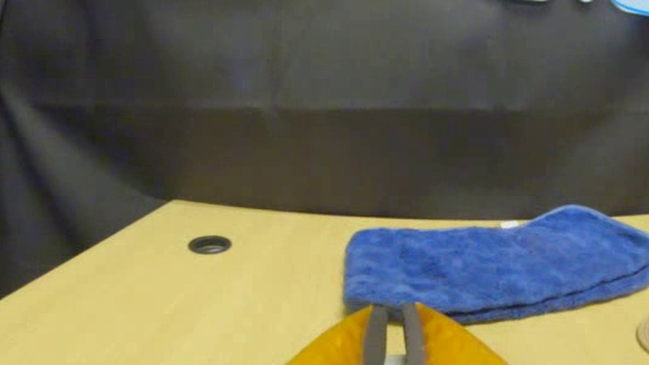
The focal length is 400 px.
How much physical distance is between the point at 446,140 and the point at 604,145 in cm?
27.1

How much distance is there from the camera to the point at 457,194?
575 mm

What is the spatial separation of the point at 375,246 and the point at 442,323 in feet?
1.060

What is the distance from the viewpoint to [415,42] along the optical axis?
0.513 m

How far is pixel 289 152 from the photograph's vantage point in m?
0.591

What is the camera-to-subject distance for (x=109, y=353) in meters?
0.267

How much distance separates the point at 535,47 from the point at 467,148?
0.682ft

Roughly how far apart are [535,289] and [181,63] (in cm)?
57.8

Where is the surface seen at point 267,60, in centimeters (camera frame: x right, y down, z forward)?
(-8.8, -19.9, 54.4)

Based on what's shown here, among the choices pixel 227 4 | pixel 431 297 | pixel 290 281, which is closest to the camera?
pixel 431 297

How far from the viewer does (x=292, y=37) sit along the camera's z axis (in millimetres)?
532

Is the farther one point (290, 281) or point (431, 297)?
point (290, 281)

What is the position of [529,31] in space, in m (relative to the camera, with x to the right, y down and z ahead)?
(0.300, -0.253, 0.482)

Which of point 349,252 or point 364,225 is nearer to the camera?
point 349,252

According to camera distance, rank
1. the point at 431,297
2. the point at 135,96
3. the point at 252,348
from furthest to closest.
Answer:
the point at 135,96
the point at 431,297
the point at 252,348

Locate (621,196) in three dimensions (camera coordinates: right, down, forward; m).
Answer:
(0.497, 0.043, 0.527)

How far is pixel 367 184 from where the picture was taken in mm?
593

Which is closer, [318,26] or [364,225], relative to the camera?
[318,26]

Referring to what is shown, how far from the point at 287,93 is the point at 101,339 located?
436mm

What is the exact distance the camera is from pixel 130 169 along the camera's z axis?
0.633 m

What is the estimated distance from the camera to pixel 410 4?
19.65 inches

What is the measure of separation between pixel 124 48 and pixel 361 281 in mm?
535

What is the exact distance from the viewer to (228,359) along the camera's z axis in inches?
11.22
